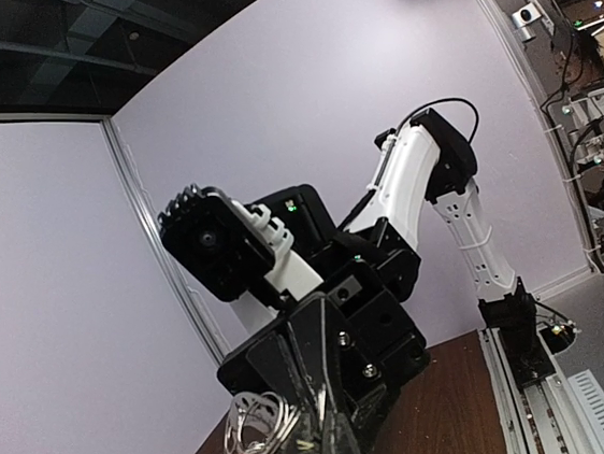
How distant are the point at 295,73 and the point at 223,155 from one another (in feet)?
0.884

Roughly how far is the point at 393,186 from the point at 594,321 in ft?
1.622

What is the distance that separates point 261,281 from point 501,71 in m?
0.735

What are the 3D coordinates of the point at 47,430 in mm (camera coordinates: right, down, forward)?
(-488, 376, 493)

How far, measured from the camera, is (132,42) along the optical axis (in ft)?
8.949

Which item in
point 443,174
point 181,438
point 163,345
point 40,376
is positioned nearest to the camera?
point 443,174

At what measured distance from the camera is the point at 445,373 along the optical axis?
0.626 meters

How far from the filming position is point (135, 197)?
98.3 cm

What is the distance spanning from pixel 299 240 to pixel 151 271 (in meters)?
0.818

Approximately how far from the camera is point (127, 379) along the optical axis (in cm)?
71.7

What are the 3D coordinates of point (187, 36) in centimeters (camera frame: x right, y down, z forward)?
(-109.6, -180.9, 300.1)

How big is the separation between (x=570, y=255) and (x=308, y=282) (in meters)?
0.761

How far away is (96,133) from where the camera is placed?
94.3cm

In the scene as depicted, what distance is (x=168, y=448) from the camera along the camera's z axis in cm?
70.8

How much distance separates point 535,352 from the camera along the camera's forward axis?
0.508m

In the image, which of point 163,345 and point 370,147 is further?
point 163,345

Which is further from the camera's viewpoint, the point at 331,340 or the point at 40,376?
the point at 40,376

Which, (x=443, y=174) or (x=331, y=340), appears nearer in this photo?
(x=331, y=340)

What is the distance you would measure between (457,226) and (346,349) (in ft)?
1.295

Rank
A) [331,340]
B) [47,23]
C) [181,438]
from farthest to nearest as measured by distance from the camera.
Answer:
[47,23] → [181,438] → [331,340]

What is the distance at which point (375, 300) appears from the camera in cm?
17.9

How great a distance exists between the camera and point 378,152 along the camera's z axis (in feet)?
2.504

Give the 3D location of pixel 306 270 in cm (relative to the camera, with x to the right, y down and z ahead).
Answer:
(0.3, 2.4, 19.6)
